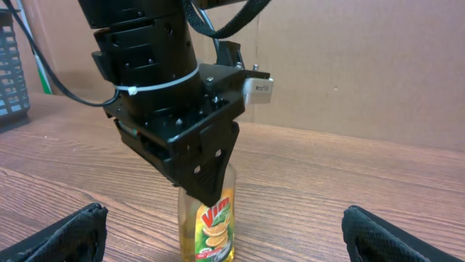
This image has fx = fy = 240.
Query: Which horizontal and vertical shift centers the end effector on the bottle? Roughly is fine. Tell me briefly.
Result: Adjust 2 cm left and 10 cm down.
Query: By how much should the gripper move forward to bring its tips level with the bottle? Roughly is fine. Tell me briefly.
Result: About 10 cm.
